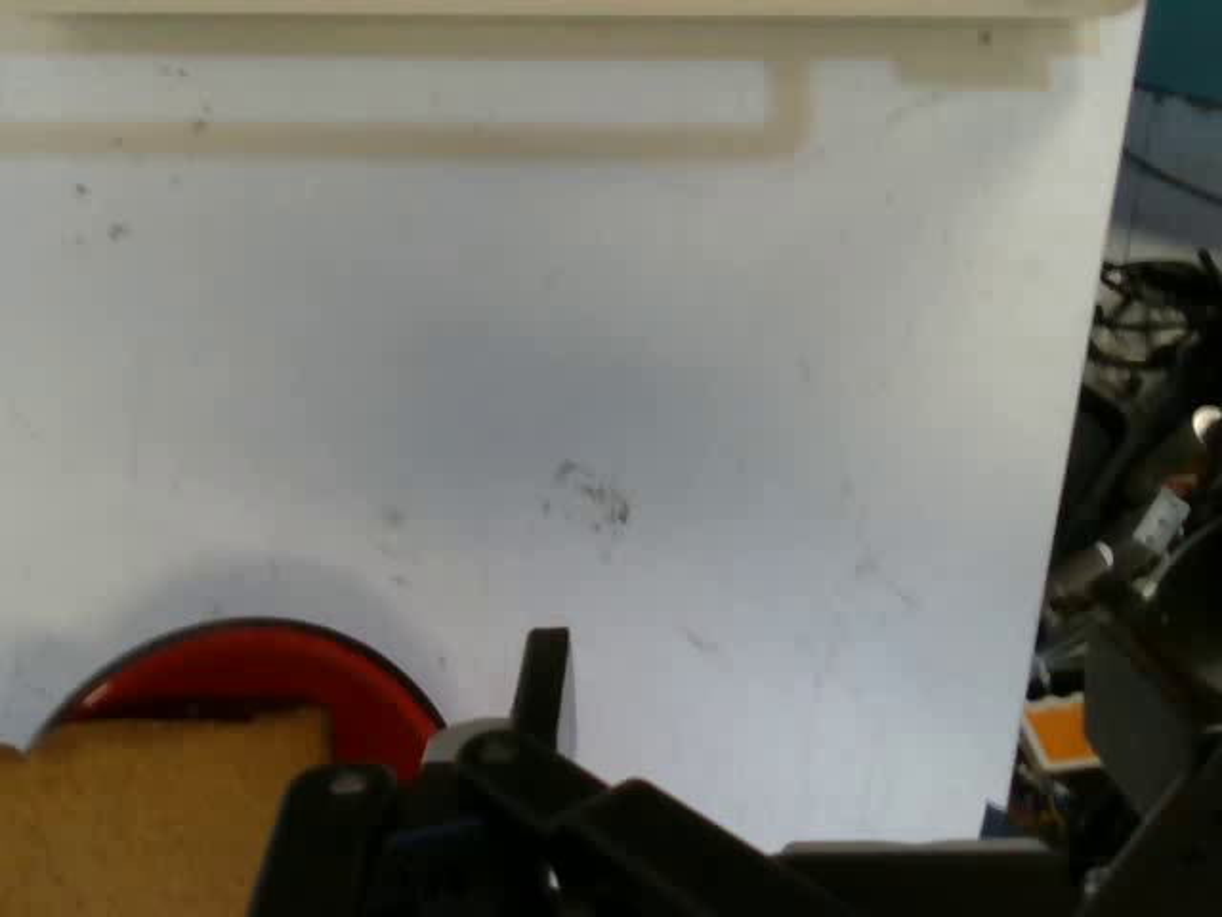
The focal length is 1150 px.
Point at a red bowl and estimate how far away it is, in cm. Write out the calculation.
Location: (258, 669)
Edges: (114, 664), (435, 710)
Size in pixels = √((435 − 114)² + (710 − 664)²) = 324 px
Physical size ≈ 11.1 cm
Distance from the camera = focal length × physical size / size in pixels = 1150 × 11.1 / 324 = 39.4 cm
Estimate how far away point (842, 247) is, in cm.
47.9
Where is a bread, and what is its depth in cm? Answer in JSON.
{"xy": [153, 812], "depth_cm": 37.6}
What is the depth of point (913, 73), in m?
0.50
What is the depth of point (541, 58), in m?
0.49
